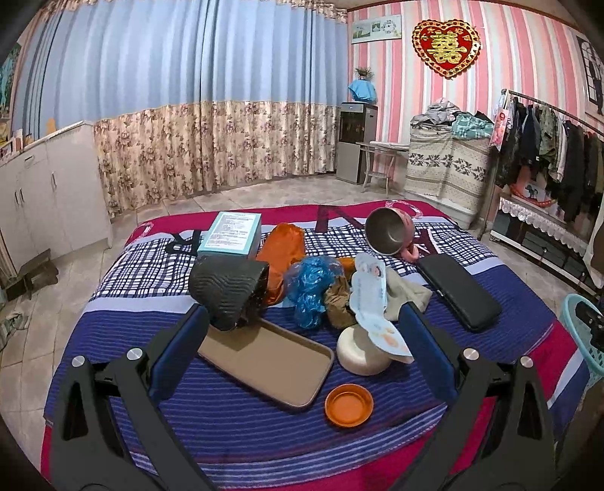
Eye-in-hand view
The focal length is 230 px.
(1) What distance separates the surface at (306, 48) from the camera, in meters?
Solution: 2.08 m
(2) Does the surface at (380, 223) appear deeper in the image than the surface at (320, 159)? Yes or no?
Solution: No
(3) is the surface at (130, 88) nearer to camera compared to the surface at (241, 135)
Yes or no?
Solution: Yes
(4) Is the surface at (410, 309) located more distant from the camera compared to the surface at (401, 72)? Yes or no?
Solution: No
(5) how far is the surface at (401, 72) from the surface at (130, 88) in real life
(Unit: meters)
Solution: 2.86 m
